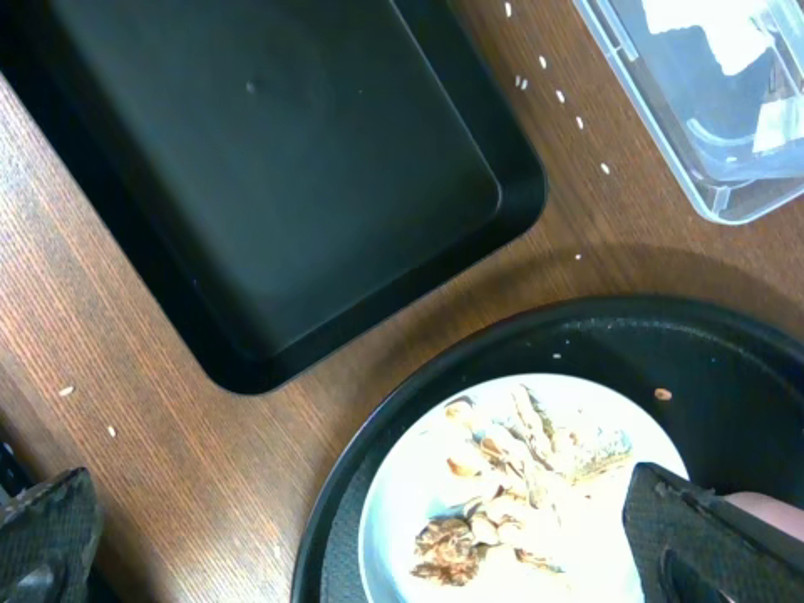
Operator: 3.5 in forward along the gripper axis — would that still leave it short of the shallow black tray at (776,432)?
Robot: yes
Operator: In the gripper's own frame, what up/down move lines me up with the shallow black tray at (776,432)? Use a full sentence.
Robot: The up/down offset of the shallow black tray at (776,432) from the tool axis, in the gripper's own frame, is 5.3 in down.
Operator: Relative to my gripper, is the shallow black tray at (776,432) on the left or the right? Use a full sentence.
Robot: To center on the shallow black tray at (776,432), the arm must translate right.
